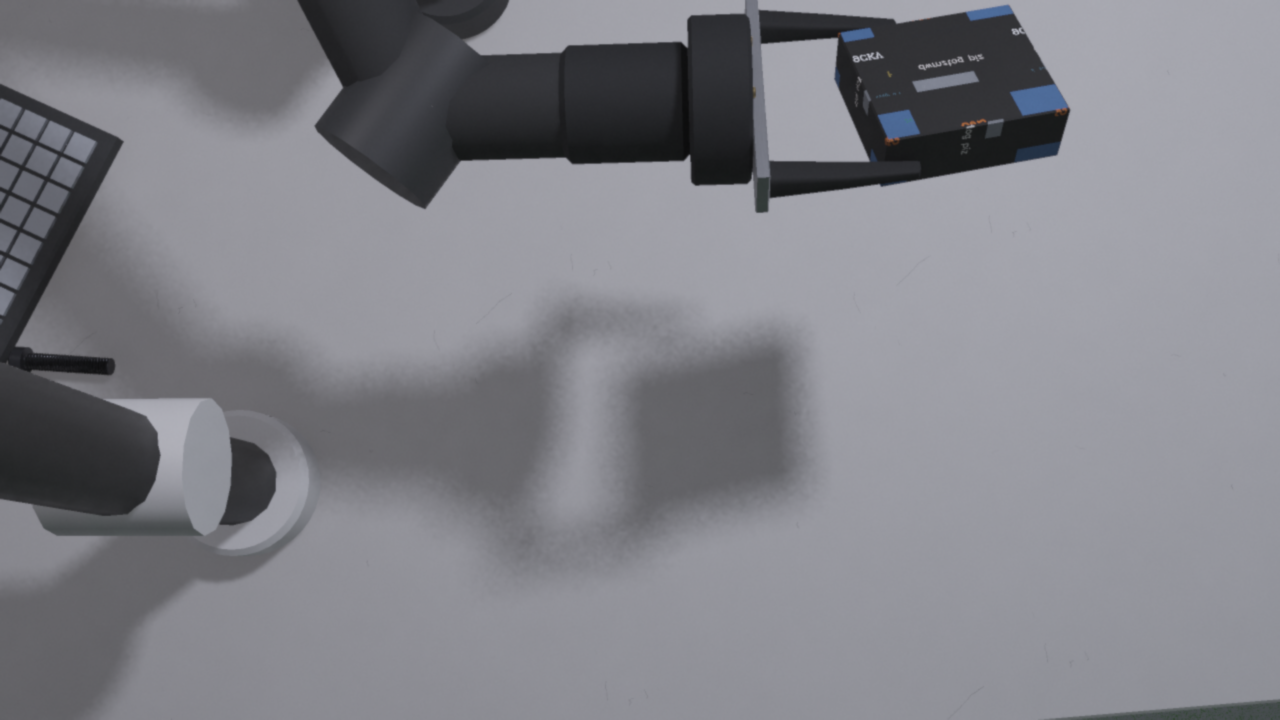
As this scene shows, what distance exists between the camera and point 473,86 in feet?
1.883

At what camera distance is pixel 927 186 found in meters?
0.861

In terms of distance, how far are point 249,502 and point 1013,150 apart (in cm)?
48.0

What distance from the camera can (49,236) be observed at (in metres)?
0.859

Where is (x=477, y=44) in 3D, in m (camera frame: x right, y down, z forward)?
(-0.111, -0.216, 0.885)

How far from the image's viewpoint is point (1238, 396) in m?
0.835

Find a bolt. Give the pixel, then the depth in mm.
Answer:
(59,362), 846 mm

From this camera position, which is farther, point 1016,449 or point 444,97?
point 1016,449

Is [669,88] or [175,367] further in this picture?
[175,367]

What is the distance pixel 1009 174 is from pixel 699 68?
1.238 ft

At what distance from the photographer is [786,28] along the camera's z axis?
0.614 meters

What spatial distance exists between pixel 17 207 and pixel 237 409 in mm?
200

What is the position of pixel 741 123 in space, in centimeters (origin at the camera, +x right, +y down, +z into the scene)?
(4.4, -10.2, 55.7)

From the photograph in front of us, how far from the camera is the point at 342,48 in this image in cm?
57.2

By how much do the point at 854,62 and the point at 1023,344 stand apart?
12.93 inches

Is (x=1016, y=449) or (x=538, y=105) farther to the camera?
(x=1016, y=449)

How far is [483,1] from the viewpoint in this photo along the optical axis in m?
0.852

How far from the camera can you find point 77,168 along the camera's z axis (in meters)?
0.862
